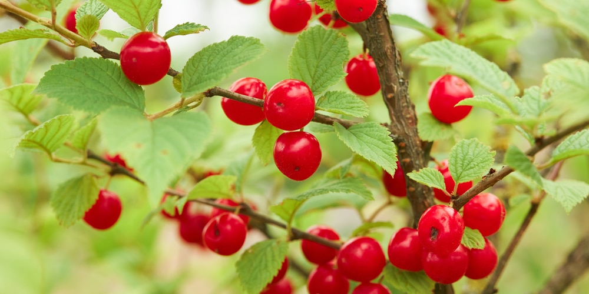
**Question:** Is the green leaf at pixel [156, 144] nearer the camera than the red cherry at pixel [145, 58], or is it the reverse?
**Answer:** The green leaf

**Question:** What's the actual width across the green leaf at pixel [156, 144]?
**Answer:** Around 2.2cm

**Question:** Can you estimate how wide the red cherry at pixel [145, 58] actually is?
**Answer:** Around 1.2cm

